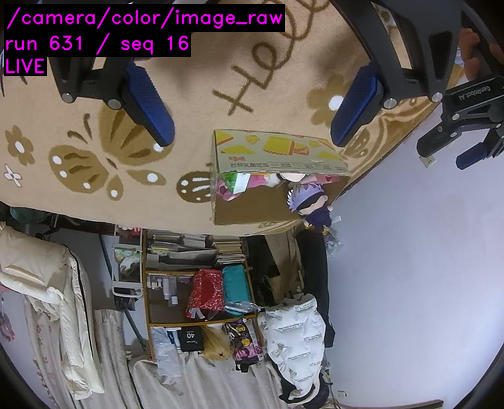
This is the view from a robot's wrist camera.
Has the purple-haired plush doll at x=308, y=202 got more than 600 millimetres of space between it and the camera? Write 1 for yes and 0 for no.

0

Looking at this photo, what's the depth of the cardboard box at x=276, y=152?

312 millimetres

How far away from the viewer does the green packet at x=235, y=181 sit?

292 millimetres

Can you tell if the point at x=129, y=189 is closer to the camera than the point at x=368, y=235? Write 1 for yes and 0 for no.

1

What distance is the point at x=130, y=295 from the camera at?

833 millimetres

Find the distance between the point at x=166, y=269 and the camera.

1105 millimetres

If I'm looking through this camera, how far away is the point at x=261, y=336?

991 millimetres

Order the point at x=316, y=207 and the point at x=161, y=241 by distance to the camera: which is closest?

the point at x=316, y=207

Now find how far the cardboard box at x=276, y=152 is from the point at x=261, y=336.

1147 millimetres

